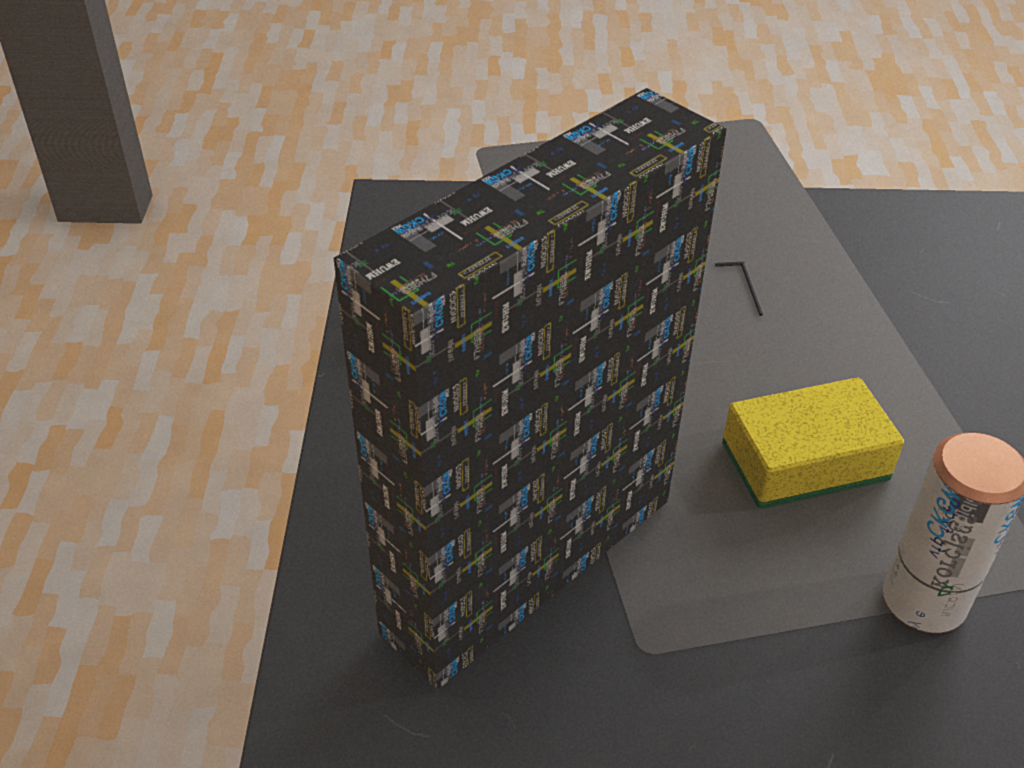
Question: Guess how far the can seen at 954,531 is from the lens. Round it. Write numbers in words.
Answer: sixty-eight centimetres

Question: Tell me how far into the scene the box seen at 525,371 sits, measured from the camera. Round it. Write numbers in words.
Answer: fifty-nine centimetres

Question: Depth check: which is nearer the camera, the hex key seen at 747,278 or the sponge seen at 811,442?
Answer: the sponge

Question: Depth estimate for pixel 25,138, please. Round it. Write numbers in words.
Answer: two hundred forty centimetres

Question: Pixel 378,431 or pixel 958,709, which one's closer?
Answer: pixel 378,431

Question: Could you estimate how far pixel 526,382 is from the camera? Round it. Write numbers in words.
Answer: sixty centimetres

